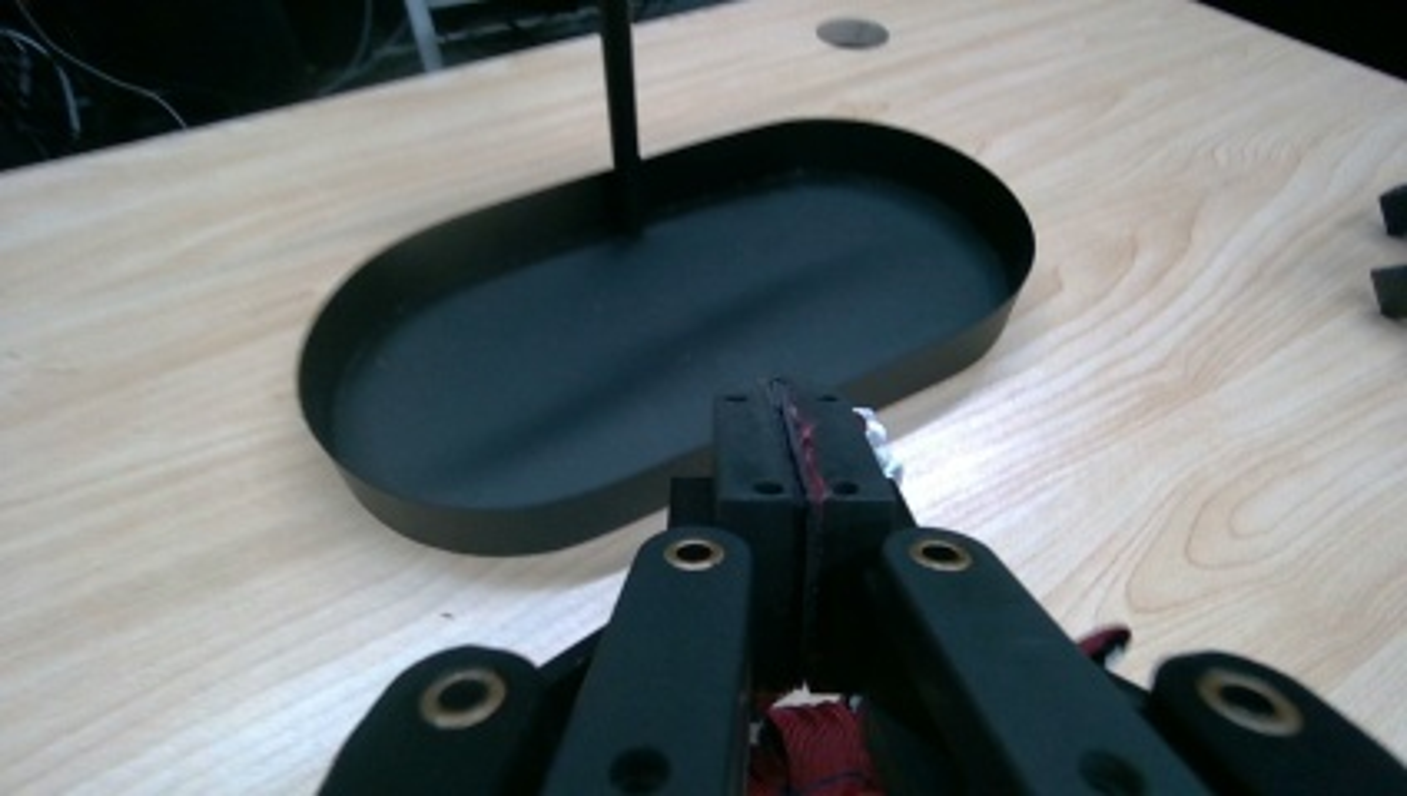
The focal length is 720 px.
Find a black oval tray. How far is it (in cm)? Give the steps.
Location: (525, 349)
Edges: (334, 458), (993, 176)
Apparent span = sqrt((993 - 334)^2 + (458 - 176)^2) = 717 px
Real span ≈ 30.2 cm
Depth = focal length * real span / apparent span = 720 * 30.2 / 717 = 30.3 cm
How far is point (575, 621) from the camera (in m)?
0.22
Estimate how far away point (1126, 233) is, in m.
0.35
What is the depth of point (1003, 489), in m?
0.25
